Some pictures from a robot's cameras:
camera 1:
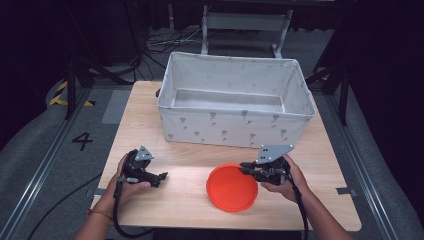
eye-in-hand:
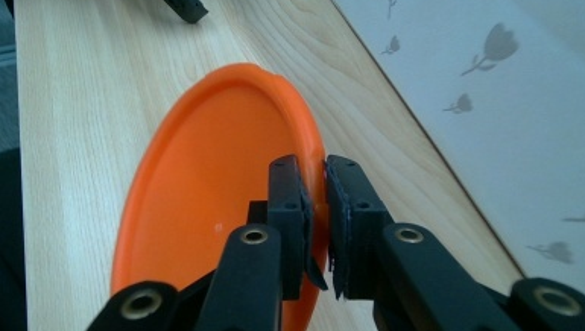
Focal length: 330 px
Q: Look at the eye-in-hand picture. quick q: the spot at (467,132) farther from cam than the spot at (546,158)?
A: yes
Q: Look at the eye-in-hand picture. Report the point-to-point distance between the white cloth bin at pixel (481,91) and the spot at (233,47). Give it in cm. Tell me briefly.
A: Somewhere around 19.7 centimeters.
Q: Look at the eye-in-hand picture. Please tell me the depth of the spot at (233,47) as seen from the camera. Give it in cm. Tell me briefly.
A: That's 28.8 centimeters.
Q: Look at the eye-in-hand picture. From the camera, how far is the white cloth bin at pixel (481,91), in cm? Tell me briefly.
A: Around 19.3 centimeters.
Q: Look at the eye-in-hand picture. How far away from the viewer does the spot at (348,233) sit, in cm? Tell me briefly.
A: I'd estimate 8.0 centimeters.
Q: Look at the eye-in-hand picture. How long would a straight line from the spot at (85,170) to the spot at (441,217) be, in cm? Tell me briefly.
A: Straight line: 23.9 centimeters.
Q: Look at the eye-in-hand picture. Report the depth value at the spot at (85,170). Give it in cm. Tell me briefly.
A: Roughly 21.7 centimeters.
